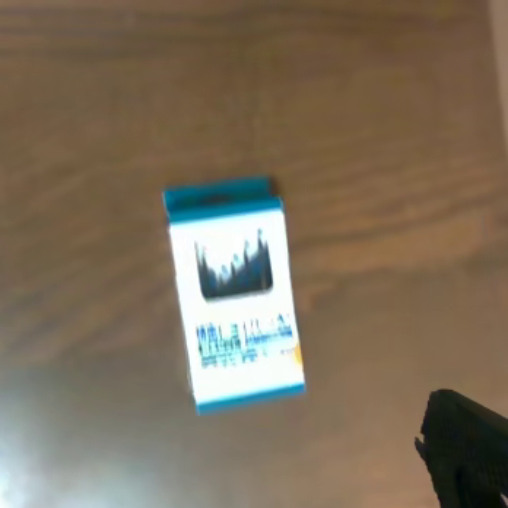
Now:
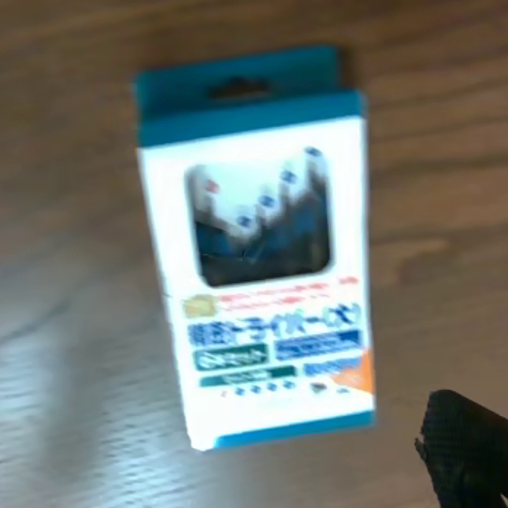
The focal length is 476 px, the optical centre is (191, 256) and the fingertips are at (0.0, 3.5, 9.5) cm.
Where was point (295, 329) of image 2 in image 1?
[255, 328]
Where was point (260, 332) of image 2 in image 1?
[236, 329]
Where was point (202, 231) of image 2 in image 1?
[201, 272]
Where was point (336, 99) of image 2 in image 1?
[269, 201]
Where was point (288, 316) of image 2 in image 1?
[251, 320]
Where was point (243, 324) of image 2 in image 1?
[226, 325]
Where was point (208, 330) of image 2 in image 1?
[206, 328]
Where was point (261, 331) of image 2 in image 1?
[236, 328]
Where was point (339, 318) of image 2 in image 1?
[280, 323]
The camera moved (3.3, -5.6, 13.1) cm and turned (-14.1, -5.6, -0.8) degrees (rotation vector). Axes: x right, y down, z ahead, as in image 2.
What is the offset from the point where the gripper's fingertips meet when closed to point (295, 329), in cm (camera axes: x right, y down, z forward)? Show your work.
Match in image 1: (255, 328)
Lens distortion: small
Without the rotation = (255, 328) rotated by (14.1, 5.6, 0.8) degrees = (303, 212)
Parallax in y = 212 - 329 = -117 px
Pixels from centre = 212 - 256 = -44 px
Depth = (focal length * move down - pixels from centre * move ahead) / parallax = (476 * (-5.6) - (-44) * 13.1) / (-117) = (-2665.6 - (-576.4)) / (-117) = -2089.2 / (-117) = 17.9 cm
Right of the camera = (x - centre x) * depth / focal length = (295 - 191) * 17.9 / 476 = 3.9 cm
Down from the camera = (y - centre y) * depth / focal length = (329 - 256) * 17.9 / 476 = 2.7 cm
Offset = (right, down, depth) - fingertips = (3.9, 2.7, 17.9) - (0.0, 3.5, 9.5) = (3.9, -0.8, 8.4) cm
Between the fingers? no
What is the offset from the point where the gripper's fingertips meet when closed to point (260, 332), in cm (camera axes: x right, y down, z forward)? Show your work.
Match in image 1: (236, 329)
Lens distortion: small
Without the rotation = (236, 329) rotated by (14.1, 5.6, 0.8) degrees = (283, 212)
Parallax in y = 212 - 332 = -120 px
Pixels from centre = 212 - 256 = -44 px
Depth = (focal length * move down - pixels from centre * move ahead) / parallax = (476 * (-5.6) - (-44) * 13.1) / (-120) = (-2665.6 - (-576.4)) / (-120) = -2089.2 / (-120) = 17.4 cm
Right of the camera = (x - centre x) * depth / focal length = (260 - 191) * 17.4 / 476 = 2.5 cm
Down from the camera = (y - centre y) * depth / focal length = (332 - 256) * 17.4 / 476 = 2.8 cm
Offset = (right, down, depth) - fingertips = (2.5, 2.8, 17.4) - (0.0, 3.5, 9.5) = (2.5, -0.7, 7.9) cm
Between the fingers? no
